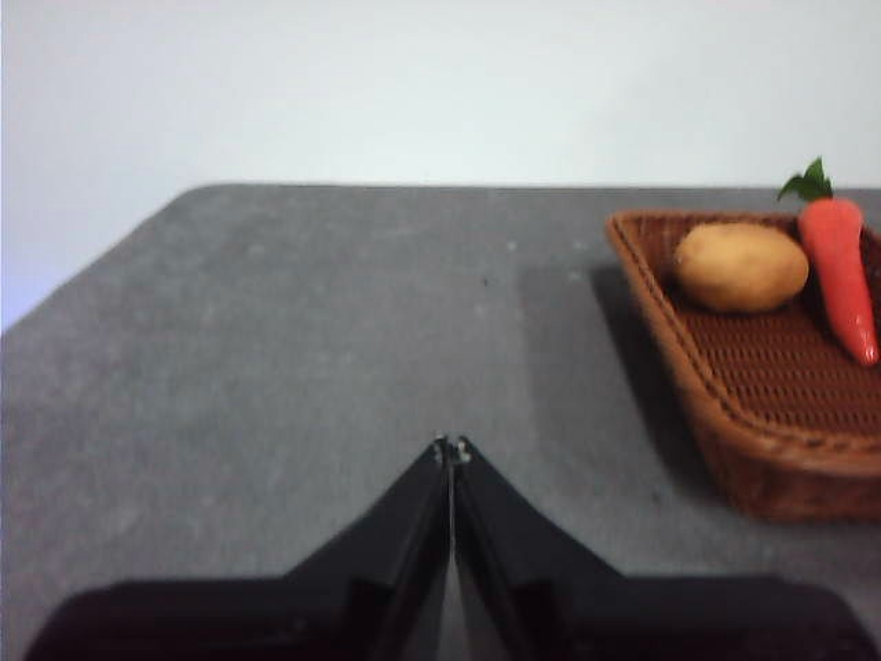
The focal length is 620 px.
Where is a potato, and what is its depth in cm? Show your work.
Pixel: (742, 266)
Endpoints: (741, 222), (741, 311)
Size in the image = 311 - 222 = 89 px
Actual size: about 6.2 cm
Distance = focal length * actual size / size in the image = 620 * 6.2 / 89 = 43.2 cm
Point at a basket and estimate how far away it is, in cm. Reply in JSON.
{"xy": [771, 373], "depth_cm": 37.1}
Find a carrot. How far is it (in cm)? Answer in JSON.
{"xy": [840, 269], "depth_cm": 40.9}
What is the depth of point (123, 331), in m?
0.42
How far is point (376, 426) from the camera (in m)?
0.34
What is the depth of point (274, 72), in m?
0.67
